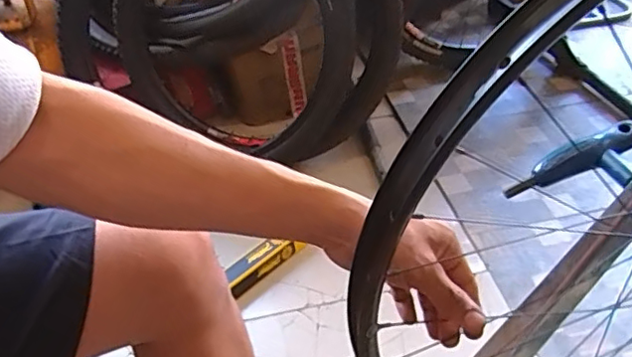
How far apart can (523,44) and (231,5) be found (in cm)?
119.5

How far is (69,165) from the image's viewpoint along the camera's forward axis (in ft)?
1.26

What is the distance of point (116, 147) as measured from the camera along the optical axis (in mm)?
395

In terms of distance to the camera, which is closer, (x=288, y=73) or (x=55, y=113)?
(x=55, y=113)

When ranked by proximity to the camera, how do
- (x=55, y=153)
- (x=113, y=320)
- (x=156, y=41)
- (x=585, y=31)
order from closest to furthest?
(x=55, y=153)
(x=113, y=320)
(x=156, y=41)
(x=585, y=31)

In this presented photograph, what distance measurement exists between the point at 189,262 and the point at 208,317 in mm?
75

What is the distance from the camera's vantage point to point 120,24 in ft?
4.44

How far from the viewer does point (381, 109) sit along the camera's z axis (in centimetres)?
160.9

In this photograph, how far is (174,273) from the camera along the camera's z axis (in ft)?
1.76

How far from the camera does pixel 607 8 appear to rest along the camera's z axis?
6.510ft

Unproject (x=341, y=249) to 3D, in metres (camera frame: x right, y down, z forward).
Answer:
(0.020, 0.054, 0.448)

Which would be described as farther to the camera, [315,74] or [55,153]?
[315,74]

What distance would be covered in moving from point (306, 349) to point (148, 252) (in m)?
0.56

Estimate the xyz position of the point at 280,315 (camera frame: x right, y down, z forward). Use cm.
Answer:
(-6.5, 25.3, 107.7)

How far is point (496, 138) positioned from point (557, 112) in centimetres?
21.4

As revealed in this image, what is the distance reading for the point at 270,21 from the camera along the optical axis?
4.592ft

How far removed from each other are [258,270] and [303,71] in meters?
0.61

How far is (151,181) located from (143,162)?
14mm

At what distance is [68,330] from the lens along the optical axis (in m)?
0.50

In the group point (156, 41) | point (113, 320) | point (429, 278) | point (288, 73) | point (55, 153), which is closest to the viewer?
point (55, 153)

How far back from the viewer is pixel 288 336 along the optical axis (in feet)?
3.40

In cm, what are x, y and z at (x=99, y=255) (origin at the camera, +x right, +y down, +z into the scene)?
(-18.4, 6.5, 50.3)

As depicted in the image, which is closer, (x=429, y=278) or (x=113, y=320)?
(x=429, y=278)
